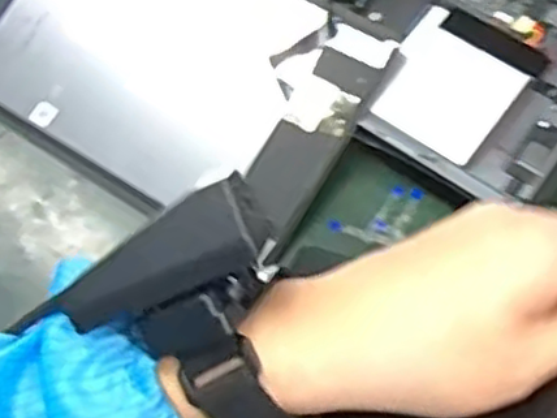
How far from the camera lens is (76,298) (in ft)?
0.940

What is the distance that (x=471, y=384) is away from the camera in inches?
11.41

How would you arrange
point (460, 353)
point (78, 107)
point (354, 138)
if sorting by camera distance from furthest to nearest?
point (78, 107) → point (354, 138) → point (460, 353)

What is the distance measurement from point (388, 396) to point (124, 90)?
0.973 feet

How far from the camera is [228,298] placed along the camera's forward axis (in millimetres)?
282

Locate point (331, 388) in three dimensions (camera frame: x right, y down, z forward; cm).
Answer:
(1.8, 6.0, 28.8)

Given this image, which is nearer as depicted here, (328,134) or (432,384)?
(432,384)

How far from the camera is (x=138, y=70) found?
1.700ft

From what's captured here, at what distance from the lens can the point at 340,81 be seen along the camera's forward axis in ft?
1.593

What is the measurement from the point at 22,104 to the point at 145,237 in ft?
0.943

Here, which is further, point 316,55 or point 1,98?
point 1,98

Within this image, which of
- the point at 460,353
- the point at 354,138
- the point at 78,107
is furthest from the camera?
the point at 78,107

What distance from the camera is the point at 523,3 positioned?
503 mm

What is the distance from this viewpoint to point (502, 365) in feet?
0.955

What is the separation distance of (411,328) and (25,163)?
31.7 cm

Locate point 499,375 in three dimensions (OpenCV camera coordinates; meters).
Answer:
(0.076, 0.057, 0.291)

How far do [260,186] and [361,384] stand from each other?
210mm

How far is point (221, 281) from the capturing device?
28.0 centimetres

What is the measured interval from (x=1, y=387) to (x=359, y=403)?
123 mm

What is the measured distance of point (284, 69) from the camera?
0.487 meters

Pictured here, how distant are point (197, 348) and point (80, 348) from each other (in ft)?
0.145

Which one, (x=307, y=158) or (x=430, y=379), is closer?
(x=430, y=379)

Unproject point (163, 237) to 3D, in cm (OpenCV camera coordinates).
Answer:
(-3.8, 0.9, 27.9)
